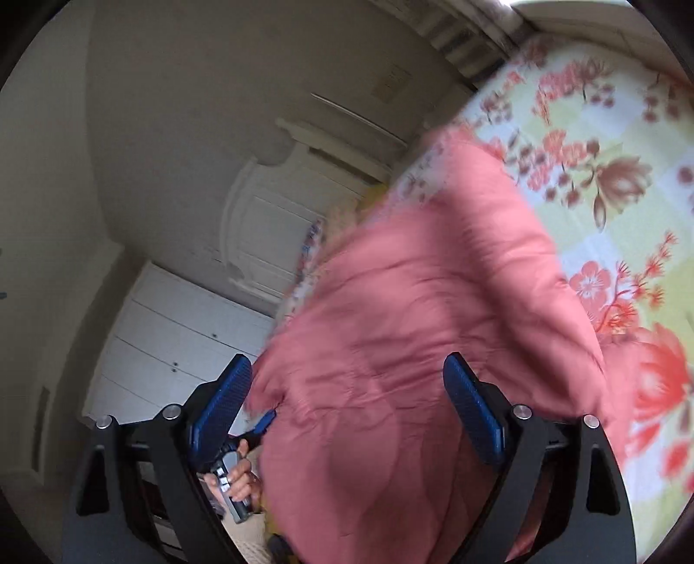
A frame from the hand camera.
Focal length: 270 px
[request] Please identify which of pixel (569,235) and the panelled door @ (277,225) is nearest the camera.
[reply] pixel (569,235)
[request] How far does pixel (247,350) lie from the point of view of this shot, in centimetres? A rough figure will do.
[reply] 234
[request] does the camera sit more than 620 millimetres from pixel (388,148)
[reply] yes
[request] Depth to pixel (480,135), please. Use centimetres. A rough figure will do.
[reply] 28
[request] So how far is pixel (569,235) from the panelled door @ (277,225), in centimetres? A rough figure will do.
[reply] 158
